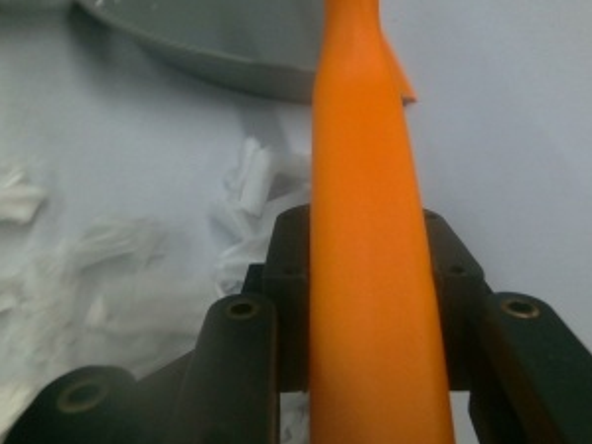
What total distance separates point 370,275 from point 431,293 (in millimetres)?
11

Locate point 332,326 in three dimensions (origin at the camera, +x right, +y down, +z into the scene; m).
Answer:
(0.006, 0.018, 0.072)

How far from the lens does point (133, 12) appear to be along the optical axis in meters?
0.219

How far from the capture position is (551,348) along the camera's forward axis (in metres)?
0.058

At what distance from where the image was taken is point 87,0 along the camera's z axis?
17.6 cm

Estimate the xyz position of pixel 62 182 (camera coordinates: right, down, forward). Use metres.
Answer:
(-0.088, -0.015, 0.167)

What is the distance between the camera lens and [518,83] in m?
0.215

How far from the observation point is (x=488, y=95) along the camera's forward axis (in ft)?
0.686

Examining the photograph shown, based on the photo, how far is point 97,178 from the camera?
169 mm

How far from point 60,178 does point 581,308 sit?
0.200 m

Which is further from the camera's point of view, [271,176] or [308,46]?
[308,46]

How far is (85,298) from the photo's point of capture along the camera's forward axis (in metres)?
0.143

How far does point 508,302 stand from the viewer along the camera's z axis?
7.0 centimetres

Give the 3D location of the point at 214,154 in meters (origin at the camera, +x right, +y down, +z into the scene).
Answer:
(-0.033, -0.028, 0.178)

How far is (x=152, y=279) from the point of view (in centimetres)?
14.7

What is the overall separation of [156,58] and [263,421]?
0.198 meters

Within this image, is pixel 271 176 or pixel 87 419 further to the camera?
pixel 271 176

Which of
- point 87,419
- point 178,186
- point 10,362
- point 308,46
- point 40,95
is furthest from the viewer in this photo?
point 308,46

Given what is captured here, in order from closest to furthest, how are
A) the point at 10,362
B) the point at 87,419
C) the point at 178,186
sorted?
the point at 87,419 → the point at 10,362 → the point at 178,186

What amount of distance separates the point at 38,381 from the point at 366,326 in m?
0.108

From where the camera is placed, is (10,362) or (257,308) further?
(10,362)

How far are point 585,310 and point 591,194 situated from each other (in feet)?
0.190

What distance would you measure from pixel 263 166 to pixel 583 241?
0.132m
